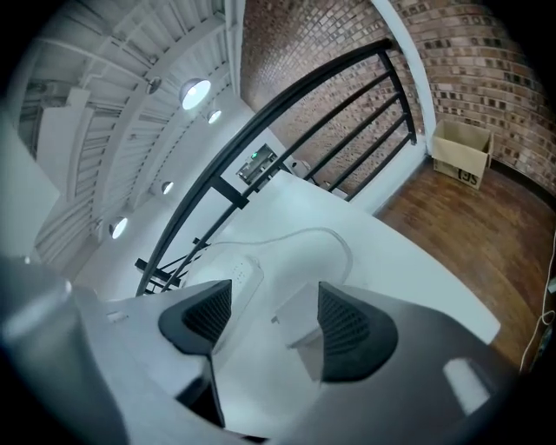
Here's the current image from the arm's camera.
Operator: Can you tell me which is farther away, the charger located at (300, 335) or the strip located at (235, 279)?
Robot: strip
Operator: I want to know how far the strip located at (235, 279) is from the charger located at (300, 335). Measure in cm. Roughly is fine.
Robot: 17
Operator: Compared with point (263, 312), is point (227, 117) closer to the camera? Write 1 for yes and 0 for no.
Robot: 0
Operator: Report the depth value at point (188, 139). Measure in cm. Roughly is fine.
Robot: 382
